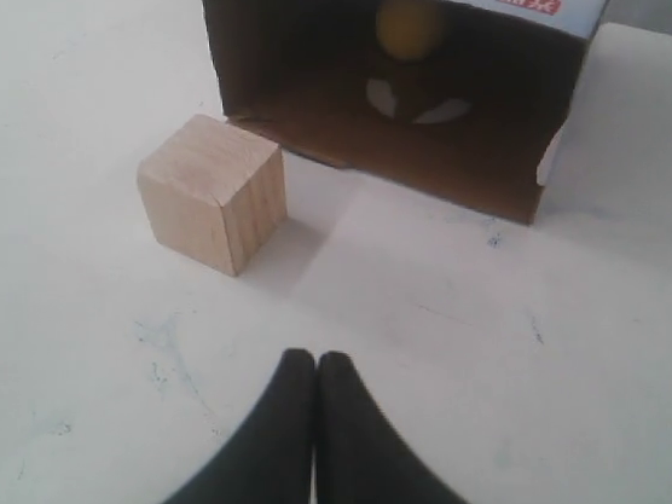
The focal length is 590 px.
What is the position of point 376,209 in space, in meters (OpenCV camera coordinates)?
(0.027, -0.028, 0.398)

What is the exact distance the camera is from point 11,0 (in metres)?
0.58

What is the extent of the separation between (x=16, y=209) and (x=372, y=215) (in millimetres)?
238

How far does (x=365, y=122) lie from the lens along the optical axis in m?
0.46

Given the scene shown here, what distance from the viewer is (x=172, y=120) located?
18.07 inches

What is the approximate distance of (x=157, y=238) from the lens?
1.221 ft

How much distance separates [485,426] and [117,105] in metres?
0.36

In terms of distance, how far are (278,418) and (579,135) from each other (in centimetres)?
42.3

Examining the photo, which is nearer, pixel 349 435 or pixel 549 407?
pixel 349 435

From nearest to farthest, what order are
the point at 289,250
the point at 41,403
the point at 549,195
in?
1. the point at 41,403
2. the point at 289,250
3. the point at 549,195

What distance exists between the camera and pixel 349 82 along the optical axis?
489 mm

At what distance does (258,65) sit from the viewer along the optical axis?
0.45 meters

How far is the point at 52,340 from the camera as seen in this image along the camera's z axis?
32.8 centimetres

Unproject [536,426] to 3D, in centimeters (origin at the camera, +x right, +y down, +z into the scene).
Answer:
(9.8, 8.6, 30.2)

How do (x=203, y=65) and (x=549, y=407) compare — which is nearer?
(x=549, y=407)

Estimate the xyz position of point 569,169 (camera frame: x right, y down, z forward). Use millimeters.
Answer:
(164, -58, 426)

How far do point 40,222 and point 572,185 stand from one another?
35.7cm

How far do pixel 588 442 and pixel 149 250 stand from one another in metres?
0.27

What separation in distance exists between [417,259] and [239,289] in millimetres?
111

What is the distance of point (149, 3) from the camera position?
58.1cm

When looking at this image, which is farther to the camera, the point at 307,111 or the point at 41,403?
the point at 307,111

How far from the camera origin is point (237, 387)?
0.31 meters

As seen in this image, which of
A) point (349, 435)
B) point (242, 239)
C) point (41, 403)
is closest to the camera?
point (349, 435)
